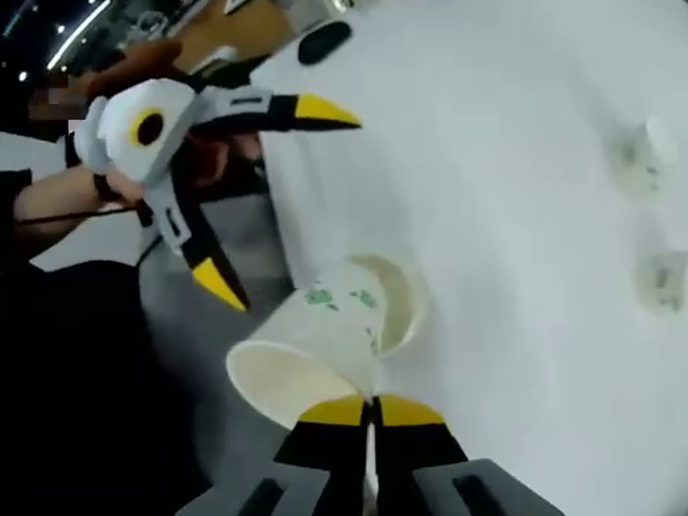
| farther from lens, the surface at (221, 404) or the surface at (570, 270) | The surface at (221, 404). |
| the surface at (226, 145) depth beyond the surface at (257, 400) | 102 millimeters. |
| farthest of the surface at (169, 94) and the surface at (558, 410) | The surface at (558, 410). |
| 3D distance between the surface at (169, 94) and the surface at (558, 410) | 416 millimeters. |
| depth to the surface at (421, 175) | 271 millimeters. |
